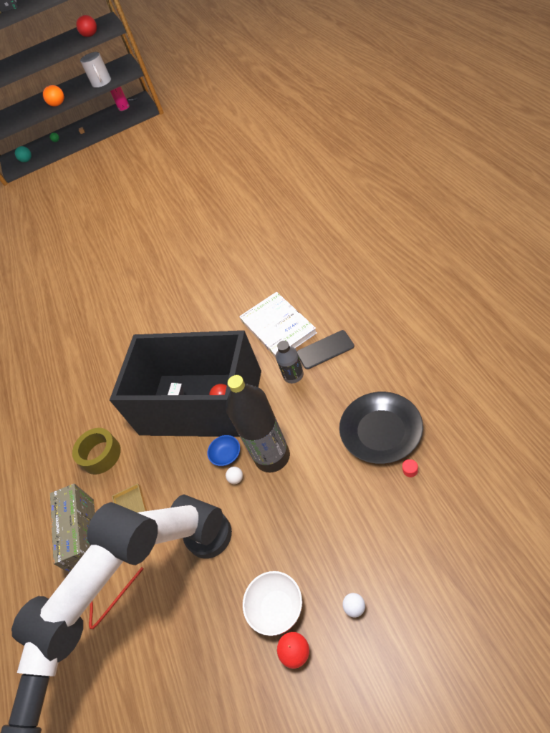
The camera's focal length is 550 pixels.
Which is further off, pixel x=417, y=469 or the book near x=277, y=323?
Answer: book near x=277, y=323
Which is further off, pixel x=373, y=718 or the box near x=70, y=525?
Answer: box near x=70, y=525
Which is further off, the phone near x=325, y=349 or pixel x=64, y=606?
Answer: phone near x=325, y=349
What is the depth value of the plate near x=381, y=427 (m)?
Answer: 1.29
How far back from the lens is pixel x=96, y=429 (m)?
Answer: 1.42
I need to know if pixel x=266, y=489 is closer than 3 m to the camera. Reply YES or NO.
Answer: YES
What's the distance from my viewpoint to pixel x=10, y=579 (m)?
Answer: 1.28
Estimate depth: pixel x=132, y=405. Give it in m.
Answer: 1.31
